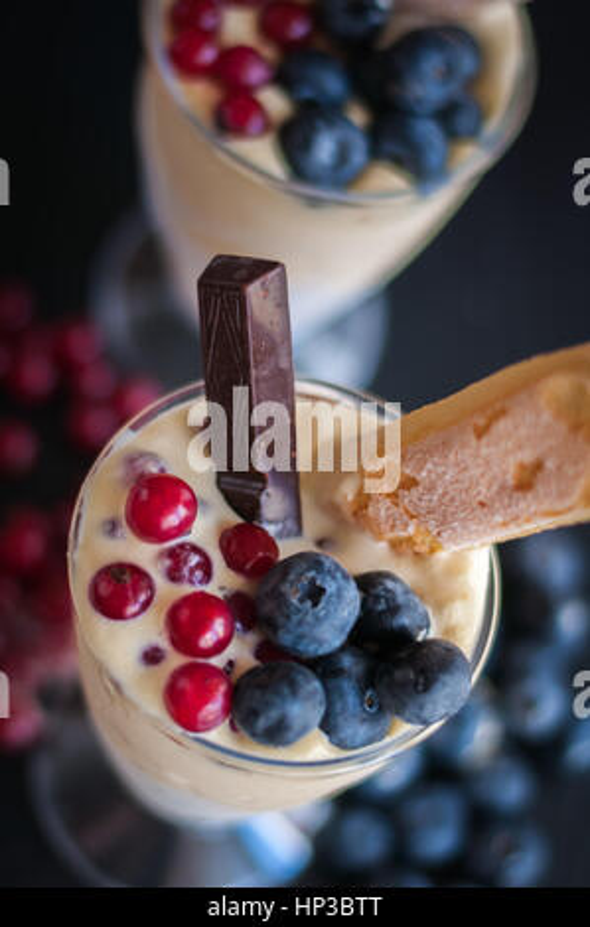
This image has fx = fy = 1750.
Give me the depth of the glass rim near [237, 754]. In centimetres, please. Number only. 25.2
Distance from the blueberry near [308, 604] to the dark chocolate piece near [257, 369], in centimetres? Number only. 3.4
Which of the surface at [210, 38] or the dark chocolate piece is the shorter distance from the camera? dark chocolate piece
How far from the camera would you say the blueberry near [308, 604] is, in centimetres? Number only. 24.9
